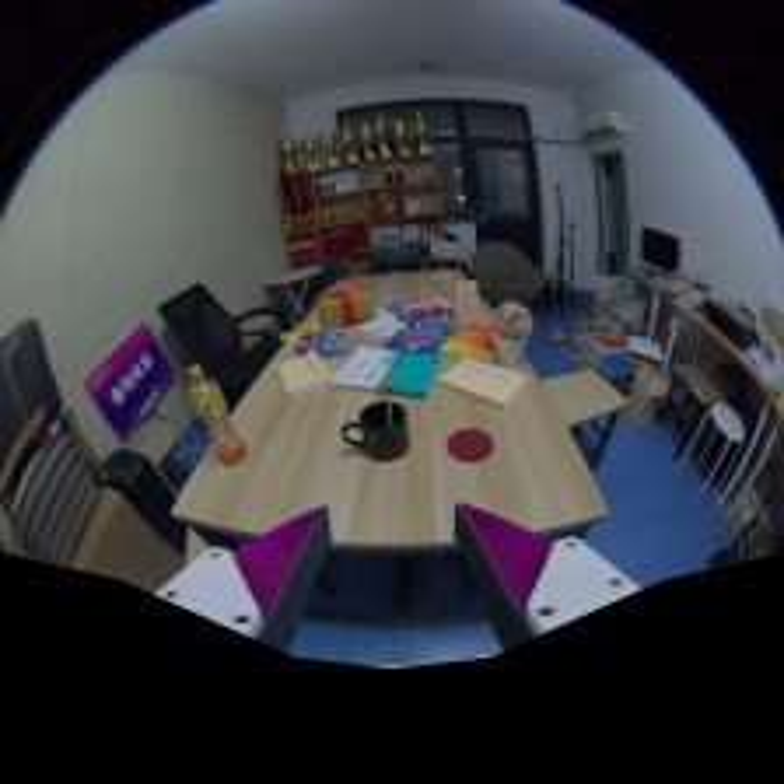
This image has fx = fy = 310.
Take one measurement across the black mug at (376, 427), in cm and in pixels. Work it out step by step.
Physical span ≈ 11.1 cm
Opposite edges: (376, 404), (376, 460)
Span in the image = 460 − 404 = 56 px
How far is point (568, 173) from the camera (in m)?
2.523
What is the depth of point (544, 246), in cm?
315.9
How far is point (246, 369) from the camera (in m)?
1.657
